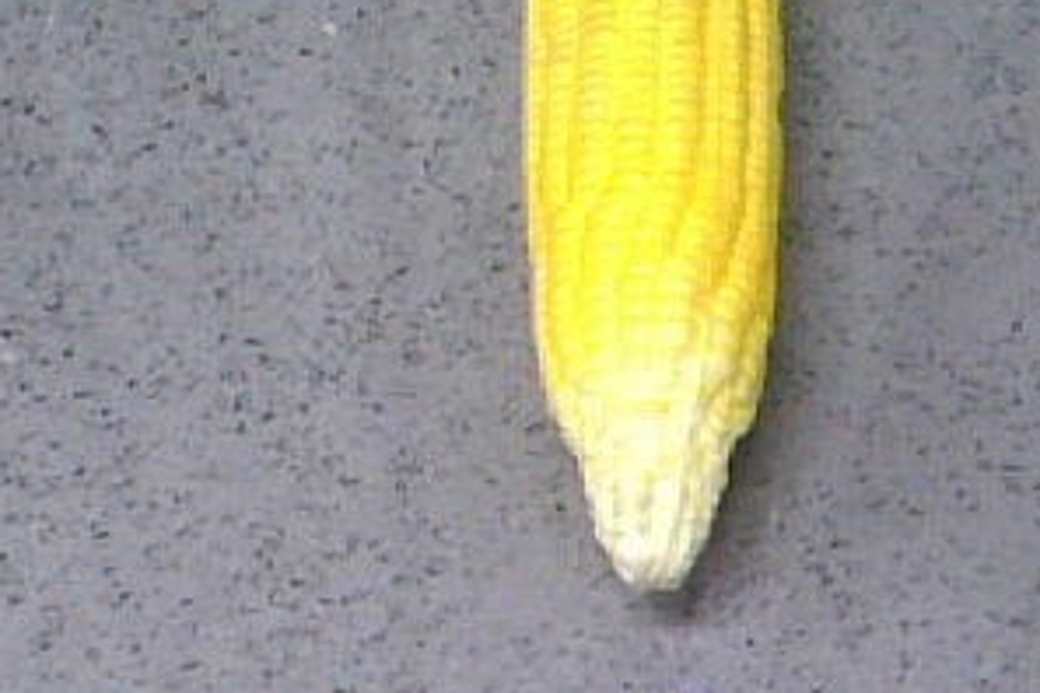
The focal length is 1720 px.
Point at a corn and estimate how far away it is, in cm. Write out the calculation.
Location: (649, 43)
Edge pixels: (530, 196), (775, 196)
Size in pixels = 775 − 530 = 245 px
Real size ≈ 4.4 cm
Depth = focal length × real size / size in pixels = 1720 × 4.4 / 245 = 30.9 cm
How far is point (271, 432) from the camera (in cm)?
33.0
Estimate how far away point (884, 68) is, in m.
0.38
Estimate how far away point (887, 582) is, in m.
0.31
